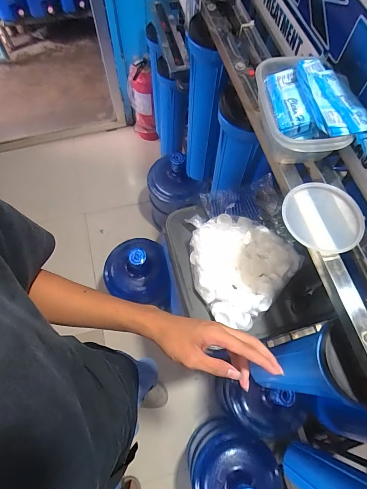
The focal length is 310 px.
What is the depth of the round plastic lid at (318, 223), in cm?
43.4
